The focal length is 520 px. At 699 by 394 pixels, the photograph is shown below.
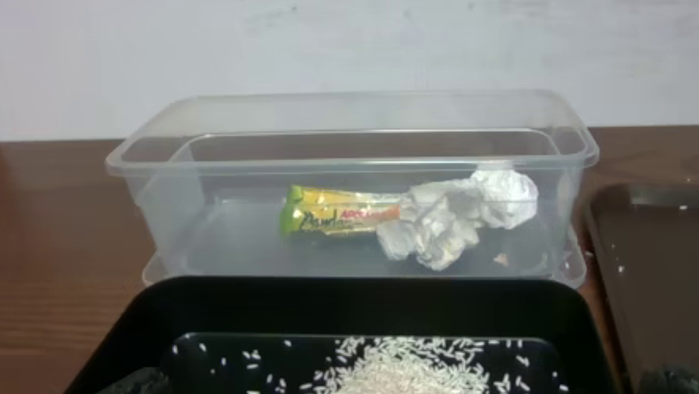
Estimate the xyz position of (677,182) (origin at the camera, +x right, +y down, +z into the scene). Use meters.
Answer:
(0.313, -0.014, 0.459)

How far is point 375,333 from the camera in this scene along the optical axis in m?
0.330

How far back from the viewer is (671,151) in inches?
20.38

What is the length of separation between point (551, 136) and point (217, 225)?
25.3 centimetres

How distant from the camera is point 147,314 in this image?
0.329 meters

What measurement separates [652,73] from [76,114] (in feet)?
2.227

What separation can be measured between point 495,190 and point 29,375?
1.045 ft

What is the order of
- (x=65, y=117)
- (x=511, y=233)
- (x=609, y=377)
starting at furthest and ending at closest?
(x=65, y=117) > (x=511, y=233) > (x=609, y=377)

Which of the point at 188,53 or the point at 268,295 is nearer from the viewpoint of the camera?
the point at 268,295

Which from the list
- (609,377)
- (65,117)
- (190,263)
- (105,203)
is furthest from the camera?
(65,117)

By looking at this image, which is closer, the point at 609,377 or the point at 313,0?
the point at 609,377

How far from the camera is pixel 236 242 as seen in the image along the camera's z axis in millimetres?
382

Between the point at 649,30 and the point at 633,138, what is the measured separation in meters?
0.116

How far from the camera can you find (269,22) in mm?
575

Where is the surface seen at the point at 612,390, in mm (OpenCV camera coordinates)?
(126, 93, 231)

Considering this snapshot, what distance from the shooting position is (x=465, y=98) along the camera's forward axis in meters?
0.513

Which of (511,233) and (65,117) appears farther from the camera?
(65,117)

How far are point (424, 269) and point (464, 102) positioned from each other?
0.722 ft

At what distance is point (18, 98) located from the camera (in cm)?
65.5

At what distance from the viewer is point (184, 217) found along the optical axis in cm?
37.4

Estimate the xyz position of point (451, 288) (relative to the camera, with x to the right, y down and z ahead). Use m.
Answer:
(0.063, 0.057, 0.311)

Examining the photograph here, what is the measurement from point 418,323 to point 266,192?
13.1cm

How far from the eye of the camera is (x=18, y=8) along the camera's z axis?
601 millimetres
